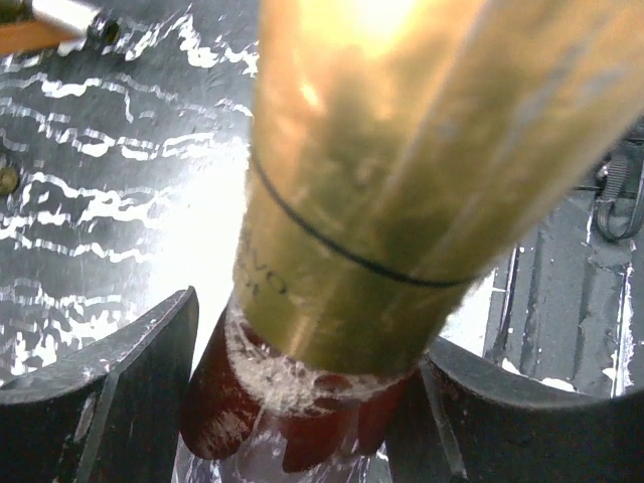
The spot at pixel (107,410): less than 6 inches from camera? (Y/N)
Y

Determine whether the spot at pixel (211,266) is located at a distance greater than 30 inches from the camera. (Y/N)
N

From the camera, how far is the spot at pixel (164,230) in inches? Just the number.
13.5

